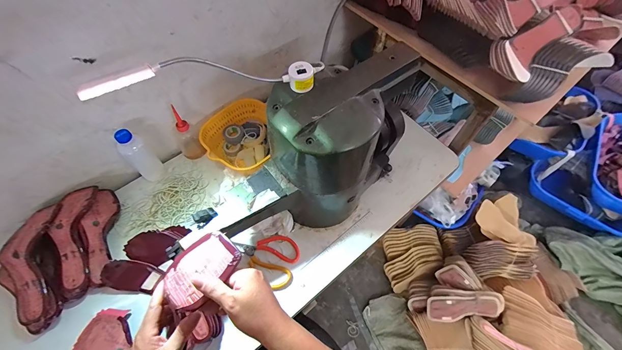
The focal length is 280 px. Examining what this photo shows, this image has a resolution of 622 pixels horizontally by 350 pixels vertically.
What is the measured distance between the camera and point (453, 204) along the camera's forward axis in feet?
4.280

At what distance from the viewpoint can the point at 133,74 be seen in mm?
343

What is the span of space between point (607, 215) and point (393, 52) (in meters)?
1.640

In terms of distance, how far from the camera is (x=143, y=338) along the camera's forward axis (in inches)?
14.83

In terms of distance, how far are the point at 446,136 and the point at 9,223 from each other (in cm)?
127.3

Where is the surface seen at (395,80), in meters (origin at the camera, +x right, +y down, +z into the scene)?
(0.156, -0.175, 0.526)

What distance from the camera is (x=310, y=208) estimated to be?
0.695 m

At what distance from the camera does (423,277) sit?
1279 mm

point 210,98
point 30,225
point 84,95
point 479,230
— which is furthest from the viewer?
point 479,230

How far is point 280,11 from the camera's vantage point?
2.348ft

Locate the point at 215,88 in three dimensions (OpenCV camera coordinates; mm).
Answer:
(-264, -239, 783)

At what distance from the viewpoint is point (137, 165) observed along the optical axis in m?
0.702

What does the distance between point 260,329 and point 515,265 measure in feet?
4.172

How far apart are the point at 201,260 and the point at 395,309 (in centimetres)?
116.4

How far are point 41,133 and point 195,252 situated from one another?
0.455 m

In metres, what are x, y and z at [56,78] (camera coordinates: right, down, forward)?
(-0.517, -0.197, 0.574)

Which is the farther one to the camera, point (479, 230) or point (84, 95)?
point (479, 230)

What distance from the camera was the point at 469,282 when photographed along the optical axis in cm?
116.4

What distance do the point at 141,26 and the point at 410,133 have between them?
710 millimetres

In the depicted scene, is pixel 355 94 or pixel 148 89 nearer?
pixel 355 94

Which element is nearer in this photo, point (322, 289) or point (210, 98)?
point (322, 289)

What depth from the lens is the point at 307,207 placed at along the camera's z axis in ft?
2.268

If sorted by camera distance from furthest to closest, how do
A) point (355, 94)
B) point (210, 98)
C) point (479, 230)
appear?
point (479, 230) > point (210, 98) > point (355, 94)
